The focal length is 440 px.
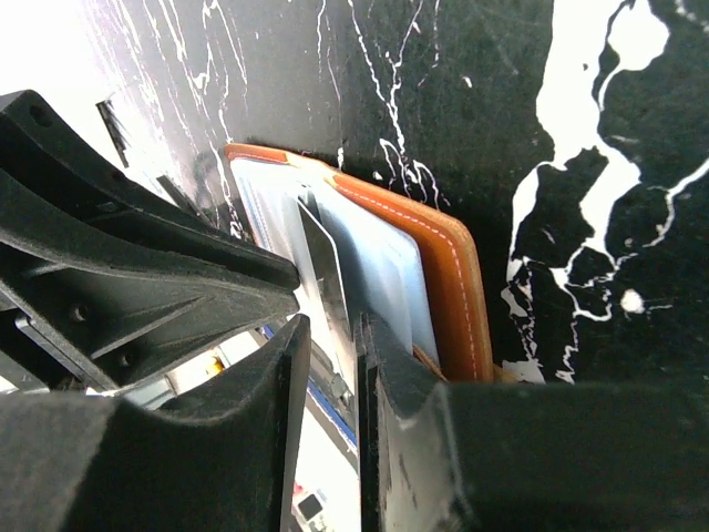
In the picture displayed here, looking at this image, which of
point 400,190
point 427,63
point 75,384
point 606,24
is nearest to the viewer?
point 606,24

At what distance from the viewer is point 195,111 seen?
9.51 inches

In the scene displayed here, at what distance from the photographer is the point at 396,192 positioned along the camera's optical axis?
0.398 feet

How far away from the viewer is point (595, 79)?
0.065 m

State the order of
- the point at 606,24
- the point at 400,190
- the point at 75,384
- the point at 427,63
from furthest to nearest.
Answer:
1. the point at 75,384
2. the point at 400,190
3. the point at 427,63
4. the point at 606,24

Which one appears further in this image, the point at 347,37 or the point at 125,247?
the point at 125,247

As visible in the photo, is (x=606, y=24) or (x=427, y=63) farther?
(x=427, y=63)

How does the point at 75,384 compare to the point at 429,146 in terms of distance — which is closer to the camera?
the point at 429,146

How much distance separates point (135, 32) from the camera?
0.270m

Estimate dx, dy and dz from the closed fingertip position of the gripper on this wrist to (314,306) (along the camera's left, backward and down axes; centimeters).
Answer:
(1.0, -4.1, -0.1)

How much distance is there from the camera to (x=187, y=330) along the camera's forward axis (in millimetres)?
180

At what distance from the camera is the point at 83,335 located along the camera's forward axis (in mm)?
157

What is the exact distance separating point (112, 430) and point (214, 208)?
0.300 meters

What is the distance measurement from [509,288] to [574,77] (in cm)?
4.8

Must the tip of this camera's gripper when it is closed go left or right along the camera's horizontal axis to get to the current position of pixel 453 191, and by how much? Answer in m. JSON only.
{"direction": "right", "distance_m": 0.031}

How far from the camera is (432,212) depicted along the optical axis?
0.342 feet

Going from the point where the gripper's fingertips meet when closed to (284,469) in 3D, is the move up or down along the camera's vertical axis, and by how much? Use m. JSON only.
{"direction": "down", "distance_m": 0.024}

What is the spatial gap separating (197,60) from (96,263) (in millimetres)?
115

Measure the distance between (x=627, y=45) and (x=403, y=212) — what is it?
0.061 m

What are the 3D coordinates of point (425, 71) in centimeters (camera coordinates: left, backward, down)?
(-1.5, -9.2, -4.2)

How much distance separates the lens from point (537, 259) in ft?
0.298

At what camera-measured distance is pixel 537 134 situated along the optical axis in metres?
0.077

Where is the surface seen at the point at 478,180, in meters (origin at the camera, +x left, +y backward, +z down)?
(-0.027, -0.094, -0.020)

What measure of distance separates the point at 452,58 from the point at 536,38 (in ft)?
0.061

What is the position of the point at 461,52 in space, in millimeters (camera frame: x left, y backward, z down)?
(-20, -83, -42)

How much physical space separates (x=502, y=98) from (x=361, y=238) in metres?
0.059

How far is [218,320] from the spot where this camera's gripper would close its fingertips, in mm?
57
